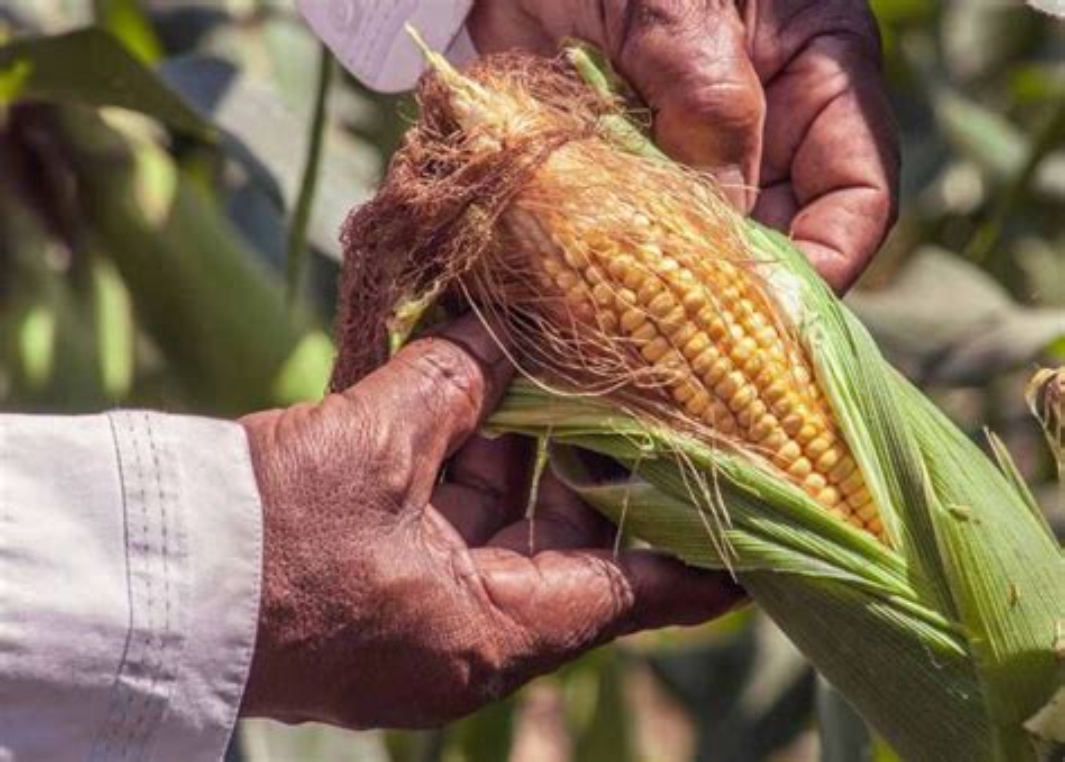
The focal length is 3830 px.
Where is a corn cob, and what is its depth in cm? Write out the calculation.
Location: (670, 309)
Endpoints: (441, 75), (881, 520)
Size in pixels = sqrt((881 - 441)^2 + (520 - 75)^2) = 626 px
True size ≈ 17.0 cm
Depth = focal length * true size / size in pixels = 3830 * 17.0 / 626 = 104.0 cm
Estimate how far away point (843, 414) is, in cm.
104.8
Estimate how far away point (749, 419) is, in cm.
103.7
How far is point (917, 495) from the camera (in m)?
1.036
